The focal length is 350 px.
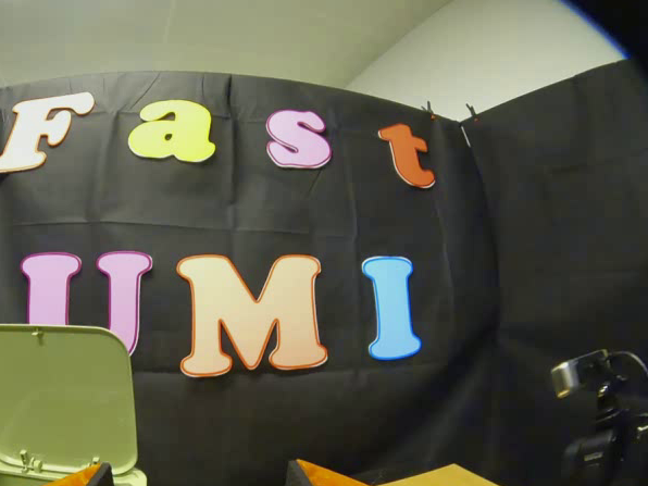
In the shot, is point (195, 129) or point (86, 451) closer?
point (86, 451)

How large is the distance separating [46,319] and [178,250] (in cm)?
33.3

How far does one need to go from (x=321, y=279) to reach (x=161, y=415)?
1.601 feet

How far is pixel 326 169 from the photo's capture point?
887 millimetres

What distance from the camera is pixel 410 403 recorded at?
788 mm

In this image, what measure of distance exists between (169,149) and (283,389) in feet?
2.262

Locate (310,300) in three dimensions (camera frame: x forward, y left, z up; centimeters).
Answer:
(75.3, 2.9, -14.4)

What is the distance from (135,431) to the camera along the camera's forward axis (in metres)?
0.243

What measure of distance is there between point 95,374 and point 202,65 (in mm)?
2137

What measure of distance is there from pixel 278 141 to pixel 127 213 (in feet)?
1.433

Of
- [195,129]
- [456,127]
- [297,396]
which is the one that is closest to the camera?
[297,396]

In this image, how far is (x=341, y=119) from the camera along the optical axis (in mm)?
976

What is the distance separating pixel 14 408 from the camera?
19.0 centimetres

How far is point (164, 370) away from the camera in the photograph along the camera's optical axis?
0.582 m

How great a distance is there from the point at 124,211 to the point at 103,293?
0.693ft

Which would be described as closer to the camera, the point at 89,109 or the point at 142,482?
the point at 142,482

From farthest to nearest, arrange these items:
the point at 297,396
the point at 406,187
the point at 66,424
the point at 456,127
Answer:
the point at 456,127, the point at 406,187, the point at 297,396, the point at 66,424

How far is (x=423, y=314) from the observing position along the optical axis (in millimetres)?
844

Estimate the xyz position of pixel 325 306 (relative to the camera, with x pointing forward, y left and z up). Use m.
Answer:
(0.763, -0.006, -0.158)

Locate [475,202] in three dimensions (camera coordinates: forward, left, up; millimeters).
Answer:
(1031, -503, 162)

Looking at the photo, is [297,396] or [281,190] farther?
[281,190]

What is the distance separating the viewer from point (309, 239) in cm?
80.3

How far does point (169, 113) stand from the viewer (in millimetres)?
787
